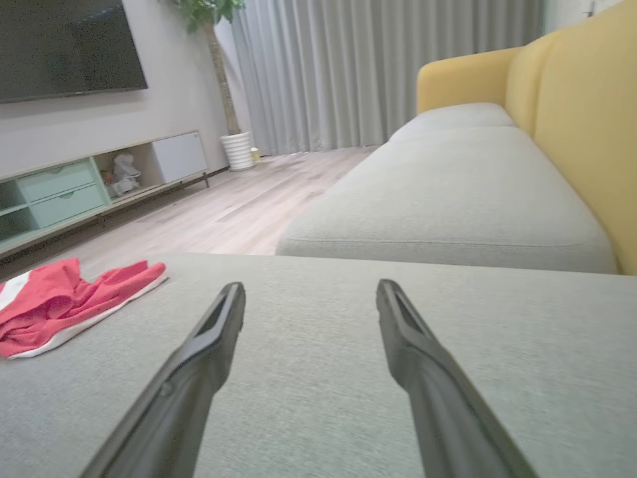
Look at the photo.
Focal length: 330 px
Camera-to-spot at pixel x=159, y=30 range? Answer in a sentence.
The spot at pixel x=159, y=30 lies at roughly 9.4 feet from the camera.
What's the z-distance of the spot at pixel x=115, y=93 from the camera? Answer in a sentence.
Looking through the camera, the spot at pixel x=115, y=93 is about 8.2 feet away.
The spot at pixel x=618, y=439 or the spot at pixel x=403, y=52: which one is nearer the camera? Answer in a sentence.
Measured from the camera, the closer of the spot at pixel x=618, y=439 and the spot at pixel x=403, y=52 is the spot at pixel x=618, y=439.
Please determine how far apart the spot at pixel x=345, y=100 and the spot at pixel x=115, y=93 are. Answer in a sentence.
The segment joining the spot at pixel x=345, y=100 and the spot at pixel x=115, y=93 has a length of 7.3 feet.
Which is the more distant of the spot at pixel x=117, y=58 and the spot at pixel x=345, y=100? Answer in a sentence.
Comparing how far the spot at pixel x=117, y=58 and the spot at pixel x=345, y=100 are from the camera, the farther is the spot at pixel x=345, y=100.
